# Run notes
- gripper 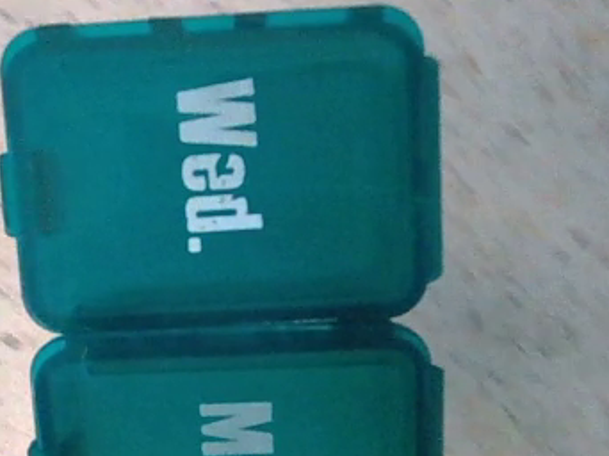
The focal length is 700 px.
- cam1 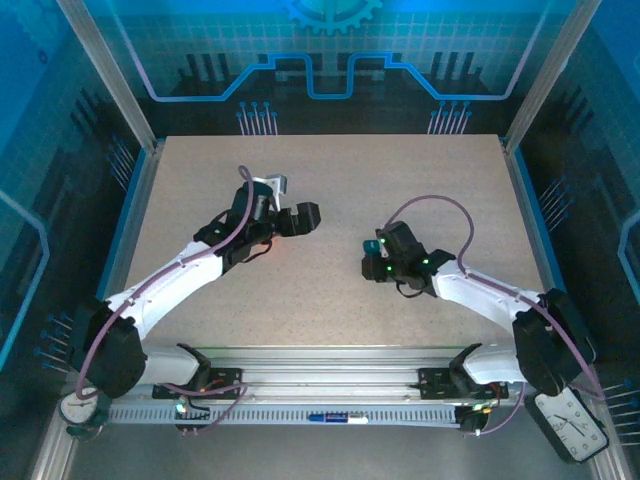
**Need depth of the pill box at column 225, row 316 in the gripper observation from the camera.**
65 mm

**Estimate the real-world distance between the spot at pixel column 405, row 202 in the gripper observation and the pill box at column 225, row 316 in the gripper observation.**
20 mm

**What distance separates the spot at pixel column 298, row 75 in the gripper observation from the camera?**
64 mm

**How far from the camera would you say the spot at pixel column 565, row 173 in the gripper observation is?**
153 mm

